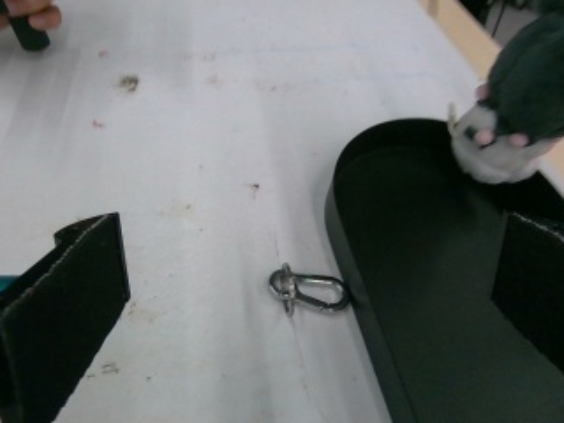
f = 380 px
Relative to the camera, the black oval tray at (422, 291) sits at a depth of 24.2 centimeters.
In this image, the depth of the small metal clasp at (309, 289) is roughly 23.5 centimeters.
The surface at (314, 284) is at a depth of 23.7 centimeters.
The distance from the black oval tray at (422, 291) to the surface at (164, 369) is 15.8 centimeters.
The range from the camera to the surface at (441, 53) is 40.9 centimeters.
The distance between the lens and the surface at (233, 208) is 26.3 centimeters.
Of the surface at (50, 289) and the surface at (515, 138), the more distant from the viewpoint is the surface at (515, 138).
